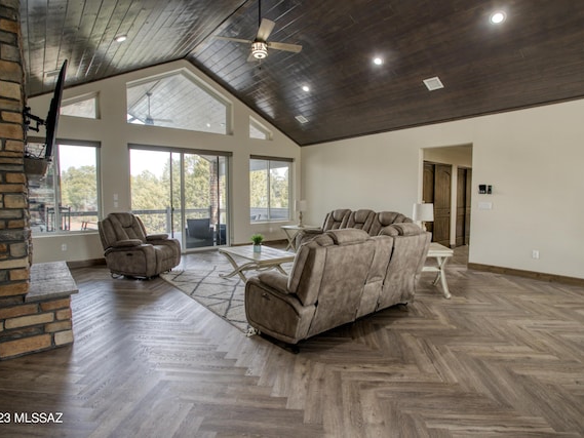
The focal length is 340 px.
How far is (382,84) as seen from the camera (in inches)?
226

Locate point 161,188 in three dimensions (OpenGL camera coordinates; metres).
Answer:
(-2.75, 0.65, -7.18)

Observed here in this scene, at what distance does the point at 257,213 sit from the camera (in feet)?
29.0

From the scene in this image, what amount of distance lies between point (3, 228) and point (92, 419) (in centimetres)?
175

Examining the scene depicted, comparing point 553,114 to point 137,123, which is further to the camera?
point 137,123

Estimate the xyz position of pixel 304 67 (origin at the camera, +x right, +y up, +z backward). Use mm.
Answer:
(228, 2766, -6105)

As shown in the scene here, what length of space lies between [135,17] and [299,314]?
4.06m

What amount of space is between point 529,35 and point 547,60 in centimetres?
52

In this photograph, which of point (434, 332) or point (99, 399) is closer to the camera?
point (99, 399)

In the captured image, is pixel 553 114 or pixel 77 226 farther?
pixel 77 226

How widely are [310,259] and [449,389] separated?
129cm

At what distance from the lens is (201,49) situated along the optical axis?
263 inches

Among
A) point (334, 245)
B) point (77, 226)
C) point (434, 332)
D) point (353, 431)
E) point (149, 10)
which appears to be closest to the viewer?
point (353, 431)

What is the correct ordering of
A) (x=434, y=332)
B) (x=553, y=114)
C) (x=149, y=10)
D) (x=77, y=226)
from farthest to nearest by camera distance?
(x=77, y=226) > (x=553, y=114) > (x=149, y=10) > (x=434, y=332)

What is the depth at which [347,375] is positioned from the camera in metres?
2.43

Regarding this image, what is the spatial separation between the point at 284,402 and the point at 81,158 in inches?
241

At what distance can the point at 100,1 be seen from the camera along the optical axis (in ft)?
11.4

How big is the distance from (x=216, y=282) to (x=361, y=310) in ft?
8.49

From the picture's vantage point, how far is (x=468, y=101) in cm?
544

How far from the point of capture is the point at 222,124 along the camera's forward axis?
8123mm

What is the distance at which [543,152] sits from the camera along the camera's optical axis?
5051 mm

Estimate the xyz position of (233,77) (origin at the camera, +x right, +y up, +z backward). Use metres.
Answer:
(-1.27, 3.09, -7.35)

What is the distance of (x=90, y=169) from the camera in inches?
252
